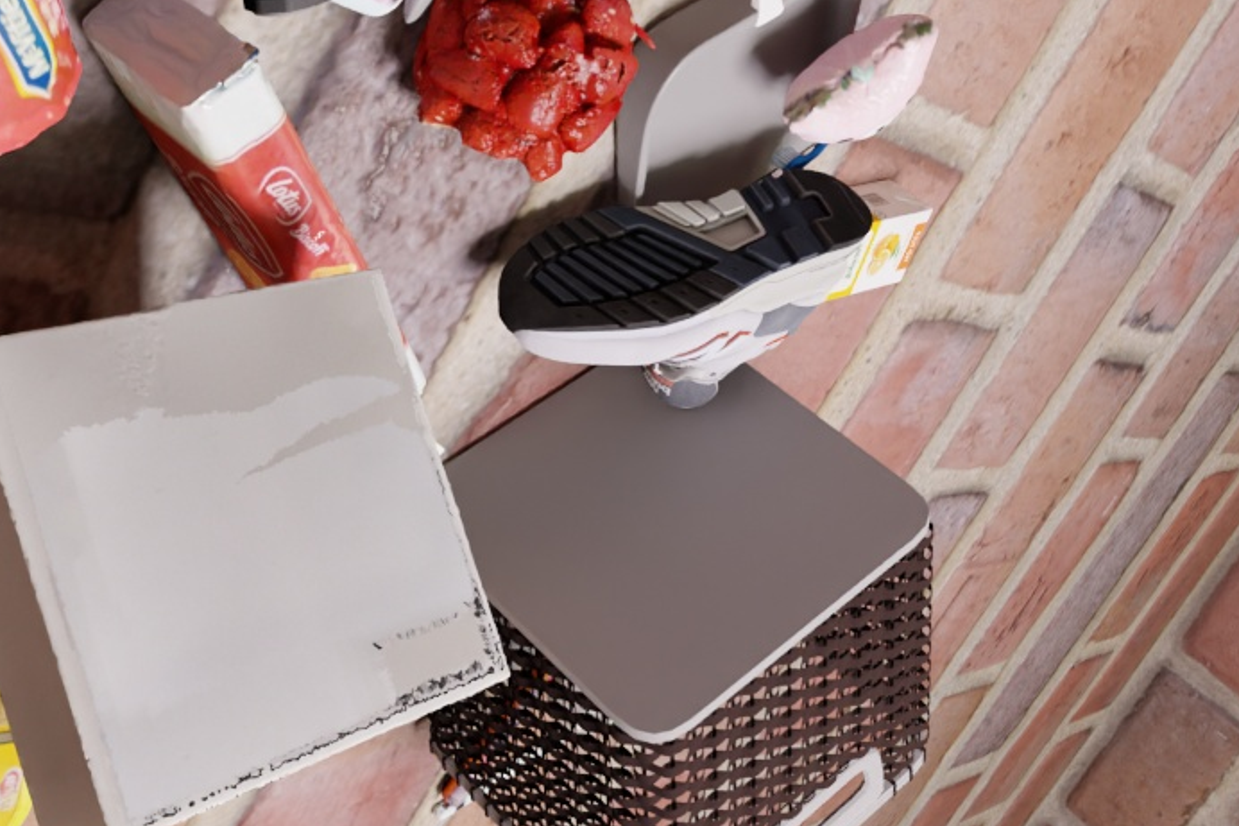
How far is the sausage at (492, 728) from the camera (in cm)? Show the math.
Endpoints: (540, 653), (439, 816)
Real size ~ 13.4 cm
Size in the image = sqrt((540 - 439)**2 + (816 - 653)**2) = 192 px
Focal length ~ 1640 px
Distance from the camera = focal length * real size / size in the image = 1640 * 13.4 / 192 = 114.5 cm
